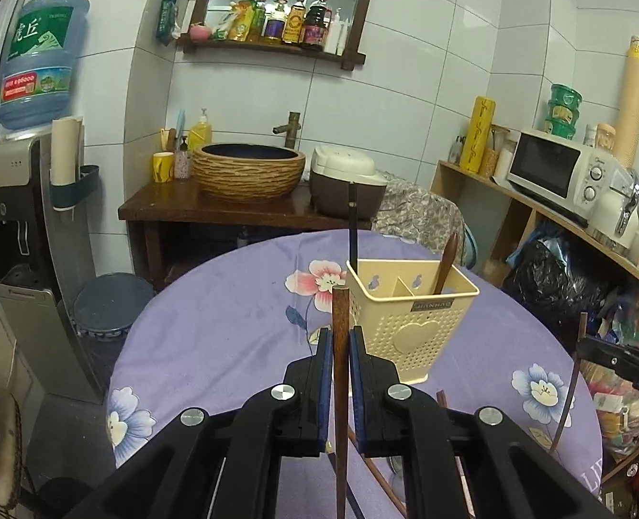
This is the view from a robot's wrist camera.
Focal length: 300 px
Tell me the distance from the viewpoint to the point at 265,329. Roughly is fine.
41 cm

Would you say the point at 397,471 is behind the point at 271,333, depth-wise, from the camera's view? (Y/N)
N

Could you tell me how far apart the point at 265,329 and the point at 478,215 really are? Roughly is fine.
127 cm

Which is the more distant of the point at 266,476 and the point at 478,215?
the point at 478,215

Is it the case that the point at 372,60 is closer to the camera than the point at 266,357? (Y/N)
N

